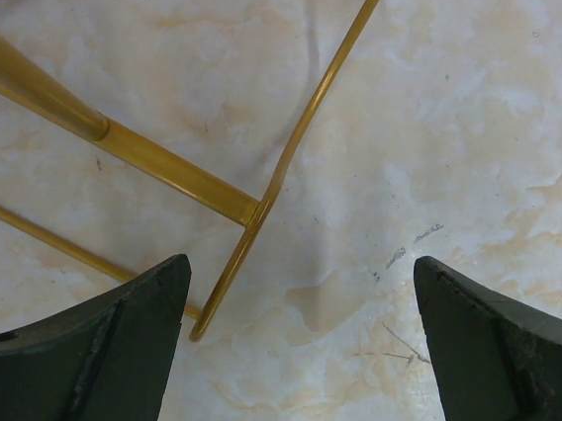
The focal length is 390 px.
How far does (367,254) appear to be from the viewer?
0.204 m

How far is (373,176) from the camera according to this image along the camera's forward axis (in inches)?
8.17

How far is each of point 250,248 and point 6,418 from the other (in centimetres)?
14.1

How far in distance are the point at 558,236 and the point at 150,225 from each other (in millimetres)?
225

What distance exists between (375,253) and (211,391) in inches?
4.34

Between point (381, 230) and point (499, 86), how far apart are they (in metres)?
0.110

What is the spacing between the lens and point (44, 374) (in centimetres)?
6.9

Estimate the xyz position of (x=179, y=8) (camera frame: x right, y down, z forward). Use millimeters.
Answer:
(-53, -107, 207)

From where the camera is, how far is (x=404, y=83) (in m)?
0.213

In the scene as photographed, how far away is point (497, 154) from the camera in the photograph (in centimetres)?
21.3

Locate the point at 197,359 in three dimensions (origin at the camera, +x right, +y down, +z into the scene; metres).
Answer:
(-0.042, 0.075, 0.195)

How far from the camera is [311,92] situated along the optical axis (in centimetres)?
20.9

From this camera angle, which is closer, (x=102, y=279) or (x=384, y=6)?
(x=102, y=279)

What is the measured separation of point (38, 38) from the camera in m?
0.201

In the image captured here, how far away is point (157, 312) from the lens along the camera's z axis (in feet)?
0.394

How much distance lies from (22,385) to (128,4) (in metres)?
0.200

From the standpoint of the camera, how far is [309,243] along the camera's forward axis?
0.203m

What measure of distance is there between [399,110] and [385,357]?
13.4 cm

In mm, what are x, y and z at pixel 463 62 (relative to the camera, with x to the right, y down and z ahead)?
(104, -85, 216)
